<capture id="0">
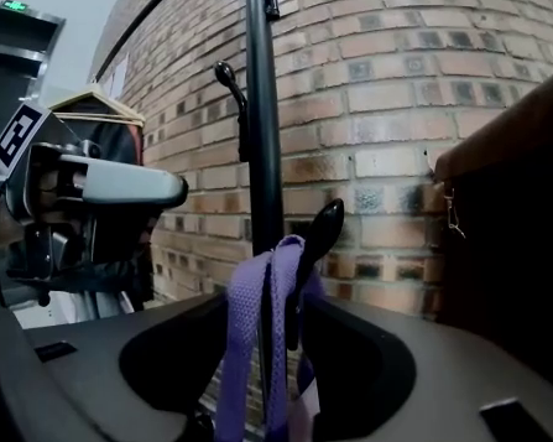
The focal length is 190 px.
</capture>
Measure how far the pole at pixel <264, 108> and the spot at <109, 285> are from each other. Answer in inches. 31.7 inches
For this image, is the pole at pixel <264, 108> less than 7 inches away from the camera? yep
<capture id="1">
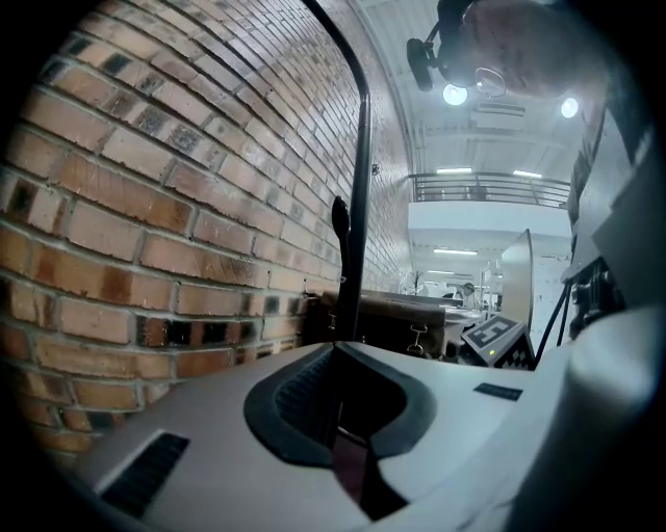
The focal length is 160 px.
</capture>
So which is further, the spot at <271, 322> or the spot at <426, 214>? the spot at <426, 214>
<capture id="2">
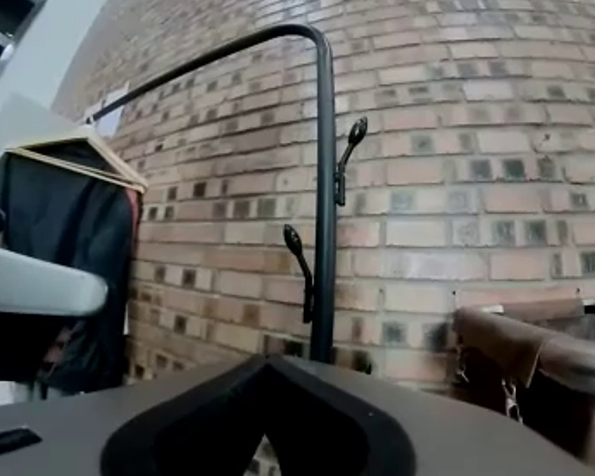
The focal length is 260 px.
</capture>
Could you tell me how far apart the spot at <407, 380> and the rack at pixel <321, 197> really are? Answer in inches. 15.1 inches
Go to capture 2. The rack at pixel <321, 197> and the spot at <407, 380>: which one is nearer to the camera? the rack at pixel <321, 197>
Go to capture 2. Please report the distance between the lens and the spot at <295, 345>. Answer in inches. 20.7 inches
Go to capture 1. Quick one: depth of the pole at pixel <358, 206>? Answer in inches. 7.3 inches
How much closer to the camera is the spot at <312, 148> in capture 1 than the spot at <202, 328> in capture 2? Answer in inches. 7.0 inches
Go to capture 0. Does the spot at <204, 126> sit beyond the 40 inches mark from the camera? nope
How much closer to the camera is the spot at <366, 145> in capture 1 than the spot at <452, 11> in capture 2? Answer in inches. 12.2 inches
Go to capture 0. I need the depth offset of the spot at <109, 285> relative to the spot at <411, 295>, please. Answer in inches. 9.3 inches
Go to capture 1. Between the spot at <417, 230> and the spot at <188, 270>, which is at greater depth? the spot at <417, 230>
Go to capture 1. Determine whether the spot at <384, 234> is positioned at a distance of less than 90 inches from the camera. yep
